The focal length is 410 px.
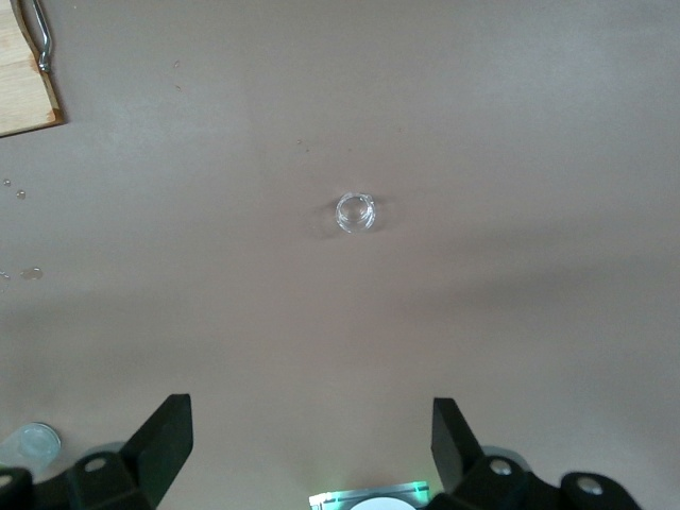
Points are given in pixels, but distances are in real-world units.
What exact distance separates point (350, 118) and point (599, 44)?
327 millimetres

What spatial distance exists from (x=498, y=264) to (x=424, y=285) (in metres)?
0.109

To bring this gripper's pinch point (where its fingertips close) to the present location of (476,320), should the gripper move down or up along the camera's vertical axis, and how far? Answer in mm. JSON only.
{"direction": "down", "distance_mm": 33}

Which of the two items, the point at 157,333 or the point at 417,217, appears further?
the point at 157,333

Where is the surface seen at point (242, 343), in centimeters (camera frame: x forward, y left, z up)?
(60.5, 14.7, -12.8)

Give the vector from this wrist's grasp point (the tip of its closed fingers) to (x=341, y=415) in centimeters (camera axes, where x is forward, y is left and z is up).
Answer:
(47.1, -0.9, -18.6)

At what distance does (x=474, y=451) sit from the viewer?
0.115 m

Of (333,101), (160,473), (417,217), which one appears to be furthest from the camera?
(417,217)

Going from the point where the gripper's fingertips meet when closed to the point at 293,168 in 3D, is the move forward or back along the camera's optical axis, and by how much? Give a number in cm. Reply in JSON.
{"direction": "forward", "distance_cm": 38.3}

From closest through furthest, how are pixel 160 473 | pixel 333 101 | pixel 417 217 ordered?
1. pixel 160 473
2. pixel 333 101
3. pixel 417 217

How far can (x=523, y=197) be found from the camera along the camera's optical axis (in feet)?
1.829

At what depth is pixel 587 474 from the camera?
100mm

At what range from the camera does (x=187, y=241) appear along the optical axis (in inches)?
22.38

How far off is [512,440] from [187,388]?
0.514 meters

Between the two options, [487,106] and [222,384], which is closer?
[487,106]

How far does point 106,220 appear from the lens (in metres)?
0.560

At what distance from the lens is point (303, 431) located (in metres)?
0.641

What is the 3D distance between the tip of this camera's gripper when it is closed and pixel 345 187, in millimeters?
418

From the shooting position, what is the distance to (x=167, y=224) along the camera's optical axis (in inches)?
22.15

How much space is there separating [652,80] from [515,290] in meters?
0.320

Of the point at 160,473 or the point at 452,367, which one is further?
the point at 452,367

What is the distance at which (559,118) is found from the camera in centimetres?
53.4

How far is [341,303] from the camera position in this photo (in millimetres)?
591

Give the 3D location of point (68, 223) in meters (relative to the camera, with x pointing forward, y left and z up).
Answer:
(0.560, 0.377, 0.046)

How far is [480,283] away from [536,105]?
9.70 inches

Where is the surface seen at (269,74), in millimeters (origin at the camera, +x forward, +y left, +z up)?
(519, 93, 231)

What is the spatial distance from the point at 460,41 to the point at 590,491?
537 mm
